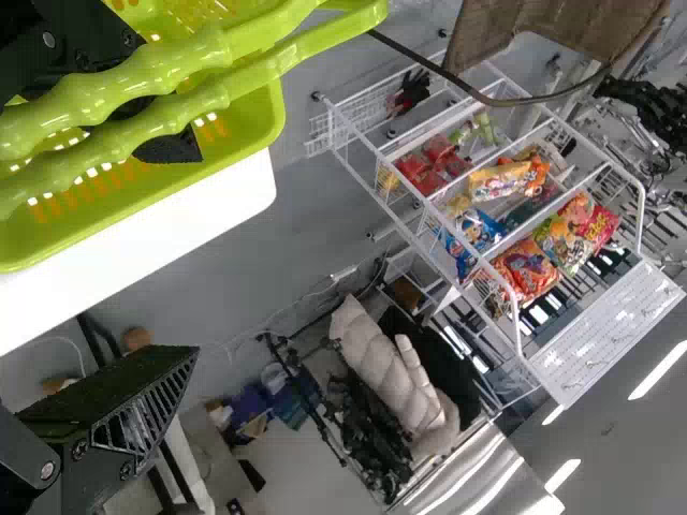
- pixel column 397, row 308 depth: 352.9 centimetres
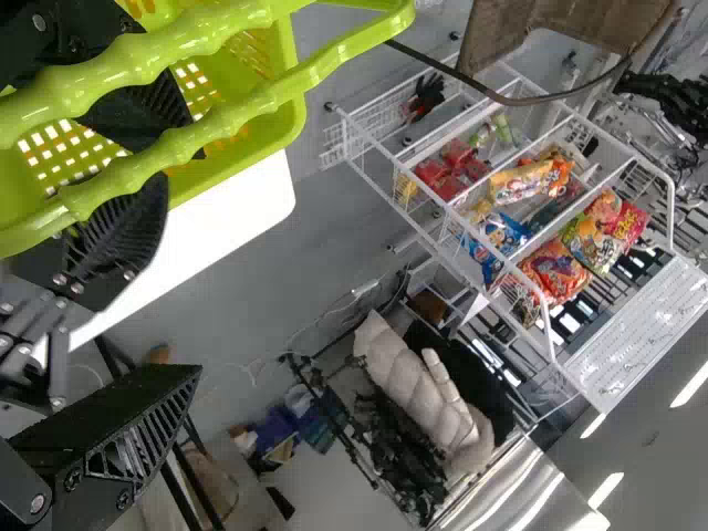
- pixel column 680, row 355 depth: 653.0 centimetres
